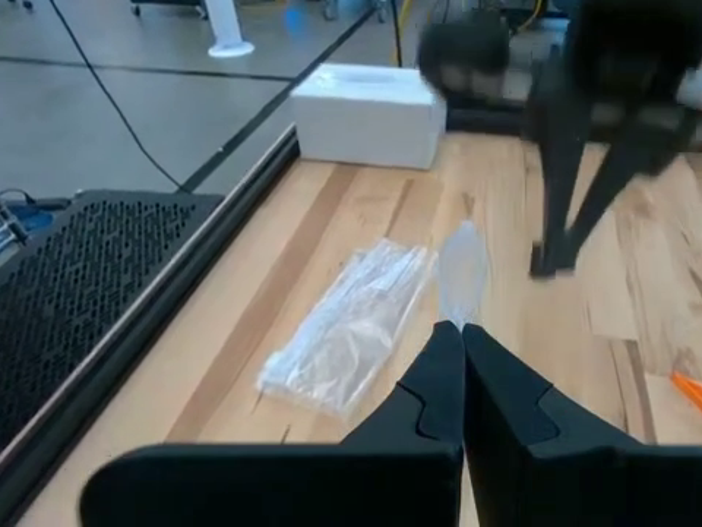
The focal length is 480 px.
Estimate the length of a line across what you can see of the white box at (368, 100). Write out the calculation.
Real size: about 11.9 cm
Edges: (363, 163), (371, 66)
Apparent size = sqrt((371 - 363)^2 + (163 - 66)^2) = 97 px
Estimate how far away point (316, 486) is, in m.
0.035
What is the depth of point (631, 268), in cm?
41.8
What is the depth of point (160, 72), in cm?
293.2
